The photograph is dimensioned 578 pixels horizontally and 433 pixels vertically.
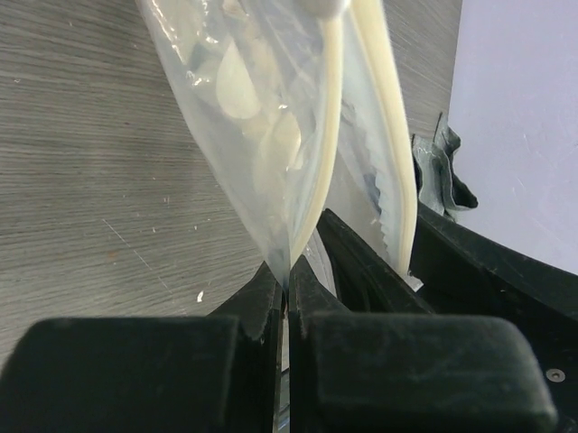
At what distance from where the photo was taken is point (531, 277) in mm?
141

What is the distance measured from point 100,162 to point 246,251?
0.471 ft

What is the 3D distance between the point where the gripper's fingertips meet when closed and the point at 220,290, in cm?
16.6

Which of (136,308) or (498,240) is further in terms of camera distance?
(498,240)

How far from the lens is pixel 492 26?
2.245 feet

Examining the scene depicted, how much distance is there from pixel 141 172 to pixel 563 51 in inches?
29.59

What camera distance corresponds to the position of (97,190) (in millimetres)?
211

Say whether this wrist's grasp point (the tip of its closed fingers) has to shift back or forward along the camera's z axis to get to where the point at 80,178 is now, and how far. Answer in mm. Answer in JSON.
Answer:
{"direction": "forward", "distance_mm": 53}

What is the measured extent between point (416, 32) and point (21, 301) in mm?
578

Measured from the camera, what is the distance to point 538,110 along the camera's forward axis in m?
0.652

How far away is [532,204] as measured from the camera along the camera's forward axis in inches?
26.52

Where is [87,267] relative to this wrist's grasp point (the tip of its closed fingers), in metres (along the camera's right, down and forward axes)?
(-0.120, 0.013, 0.063)

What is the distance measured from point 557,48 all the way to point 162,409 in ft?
2.746

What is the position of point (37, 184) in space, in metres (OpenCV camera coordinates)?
(-0.134, -0.018, 0.187)

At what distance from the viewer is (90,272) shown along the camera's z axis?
0.705ft

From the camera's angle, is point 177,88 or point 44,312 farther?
point 177,88

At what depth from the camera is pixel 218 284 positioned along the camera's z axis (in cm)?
29.6

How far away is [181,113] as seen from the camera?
0.247 metres

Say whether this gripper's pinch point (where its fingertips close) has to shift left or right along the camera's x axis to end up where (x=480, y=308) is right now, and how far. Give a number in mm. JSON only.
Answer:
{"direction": "right", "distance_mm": 89}

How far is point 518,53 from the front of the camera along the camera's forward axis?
0.663 m

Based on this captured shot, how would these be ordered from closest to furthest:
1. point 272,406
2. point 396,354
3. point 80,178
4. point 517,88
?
point 396,354
point 272,406
point 80,178
point 517,88

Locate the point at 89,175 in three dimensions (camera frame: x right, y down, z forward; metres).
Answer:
(-0.117, -0.025, 0.206)

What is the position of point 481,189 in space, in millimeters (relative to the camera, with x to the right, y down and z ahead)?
(396, -59, 724)

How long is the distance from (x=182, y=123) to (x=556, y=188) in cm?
69.5

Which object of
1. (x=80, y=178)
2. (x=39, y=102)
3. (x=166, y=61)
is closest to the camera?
(x=39, y=102)

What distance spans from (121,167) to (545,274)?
0.229 metres

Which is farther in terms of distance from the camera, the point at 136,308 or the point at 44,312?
the point at 136,308
